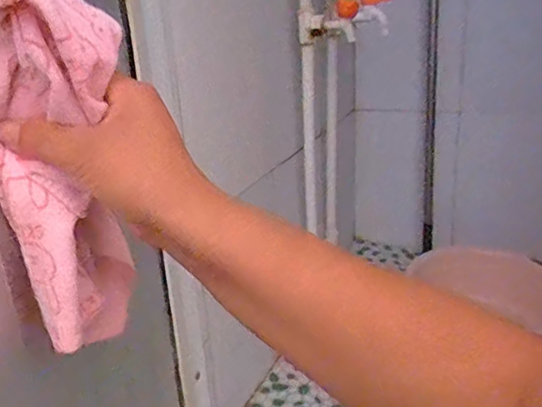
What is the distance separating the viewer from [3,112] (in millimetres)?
268

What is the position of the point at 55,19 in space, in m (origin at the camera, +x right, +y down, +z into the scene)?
(-0.103, -0.088, 0.238)

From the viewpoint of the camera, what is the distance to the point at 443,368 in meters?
0.288

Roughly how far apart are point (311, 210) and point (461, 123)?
0.531m

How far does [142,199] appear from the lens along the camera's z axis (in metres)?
0.273

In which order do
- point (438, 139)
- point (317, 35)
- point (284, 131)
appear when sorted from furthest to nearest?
point (438, 139) > point (284, 131) > point (317, 35)

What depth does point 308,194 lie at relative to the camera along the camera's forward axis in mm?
1201

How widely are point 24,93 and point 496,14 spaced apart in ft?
3.617

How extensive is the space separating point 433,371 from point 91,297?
0.202 metres

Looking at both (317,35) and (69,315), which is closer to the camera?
(69,315)

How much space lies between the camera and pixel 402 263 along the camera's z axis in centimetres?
161.6

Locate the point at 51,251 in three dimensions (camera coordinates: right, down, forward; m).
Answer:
(-0.121, 0.026, 0.279)

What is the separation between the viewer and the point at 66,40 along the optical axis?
24.2 cm

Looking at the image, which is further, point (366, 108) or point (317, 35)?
point (366, 108)

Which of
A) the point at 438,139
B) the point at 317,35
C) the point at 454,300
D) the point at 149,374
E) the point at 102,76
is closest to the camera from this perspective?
the point at 102,76

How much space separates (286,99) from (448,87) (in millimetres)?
530

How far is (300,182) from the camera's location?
3.913ft

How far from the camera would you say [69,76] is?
0.837 feet

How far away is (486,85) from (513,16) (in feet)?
0.895

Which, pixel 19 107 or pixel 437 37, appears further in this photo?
pixel 437 37

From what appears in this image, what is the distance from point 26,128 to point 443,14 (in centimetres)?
129.0

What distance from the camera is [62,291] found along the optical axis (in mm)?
284

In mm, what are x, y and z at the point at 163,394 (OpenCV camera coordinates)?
(-137, 240, 655)
